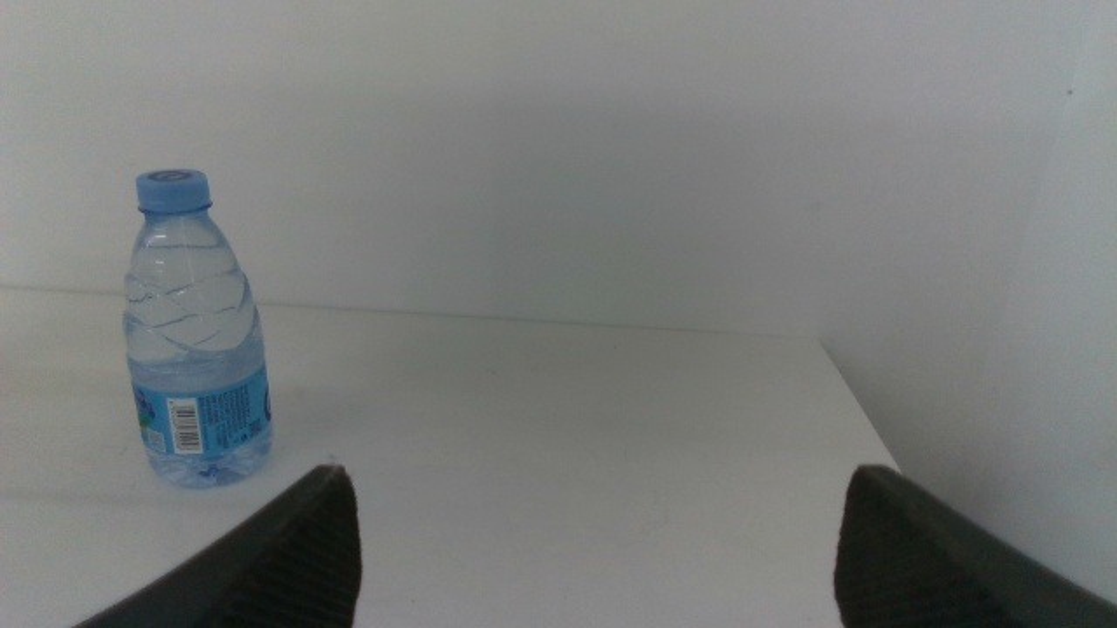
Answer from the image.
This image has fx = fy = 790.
What would the bottle at 192,316 measure tip to tip? -> 16.7 cm
please estimate depth for the bottle at 192,316 -> 39.1 cm
